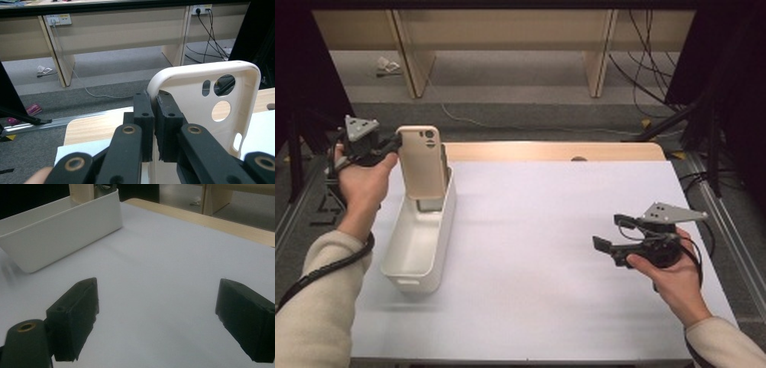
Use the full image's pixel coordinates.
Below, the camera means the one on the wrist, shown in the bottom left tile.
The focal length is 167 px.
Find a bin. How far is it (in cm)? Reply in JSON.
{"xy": [58, 234], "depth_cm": 34.9}
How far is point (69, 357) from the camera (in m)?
0.069
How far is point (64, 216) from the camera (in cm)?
34.1
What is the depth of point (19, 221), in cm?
36.9
